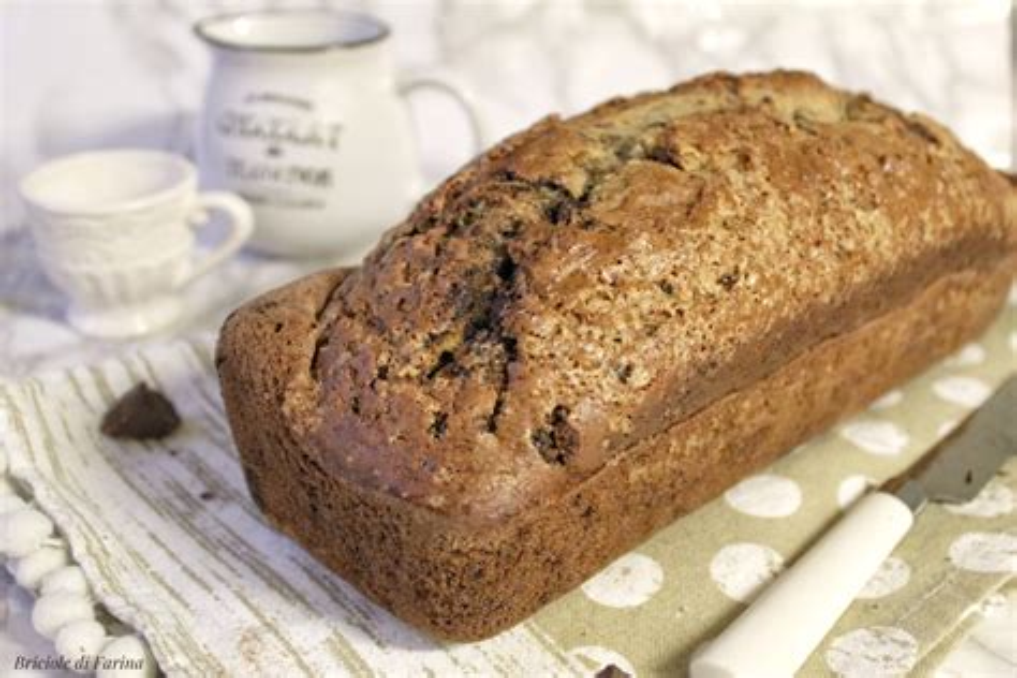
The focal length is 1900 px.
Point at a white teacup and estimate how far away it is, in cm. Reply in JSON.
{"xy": [125, 234], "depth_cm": 71.6}
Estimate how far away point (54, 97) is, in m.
0.865
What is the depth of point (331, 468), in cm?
56.2
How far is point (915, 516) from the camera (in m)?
0.611
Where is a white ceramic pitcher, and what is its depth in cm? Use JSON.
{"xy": [312, 127], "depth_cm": 75.4}
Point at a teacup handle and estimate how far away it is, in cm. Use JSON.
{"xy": [234, 226], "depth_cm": 75.7}
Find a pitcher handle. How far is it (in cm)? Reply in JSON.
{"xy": [455, 95], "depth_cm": 79.2}
